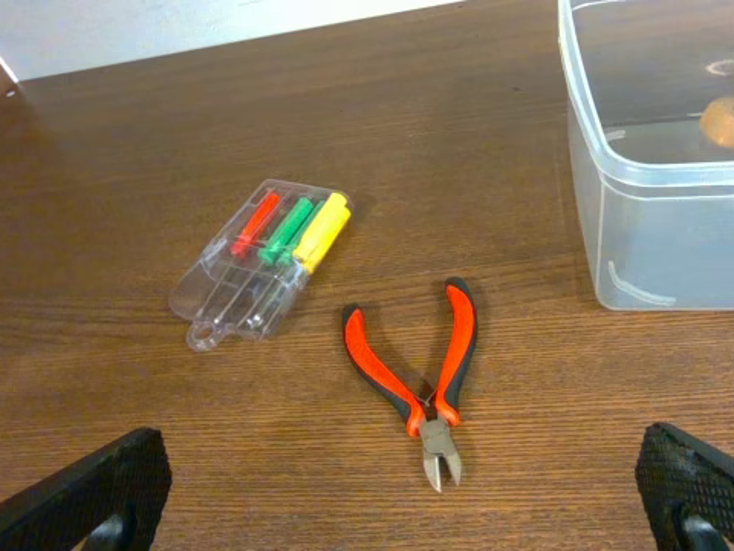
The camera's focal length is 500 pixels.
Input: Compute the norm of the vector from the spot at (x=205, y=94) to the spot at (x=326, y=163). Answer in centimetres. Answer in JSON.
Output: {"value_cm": 21.1}
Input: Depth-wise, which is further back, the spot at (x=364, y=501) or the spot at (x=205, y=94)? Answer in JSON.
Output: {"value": "spot at (x=205, y=94)"}
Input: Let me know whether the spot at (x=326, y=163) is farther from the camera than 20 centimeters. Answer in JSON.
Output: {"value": true}
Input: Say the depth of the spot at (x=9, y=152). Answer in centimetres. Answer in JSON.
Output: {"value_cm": 53.6}
